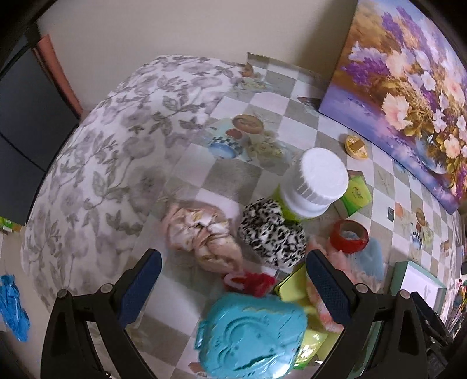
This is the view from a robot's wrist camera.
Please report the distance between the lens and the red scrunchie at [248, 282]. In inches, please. 6.5
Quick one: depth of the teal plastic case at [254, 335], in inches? 4.1
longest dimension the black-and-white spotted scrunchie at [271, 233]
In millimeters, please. 88
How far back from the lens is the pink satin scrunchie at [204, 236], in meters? 0.189
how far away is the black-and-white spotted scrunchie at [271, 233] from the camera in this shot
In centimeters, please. 17.5
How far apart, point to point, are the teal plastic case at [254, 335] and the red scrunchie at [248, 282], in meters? 0.064
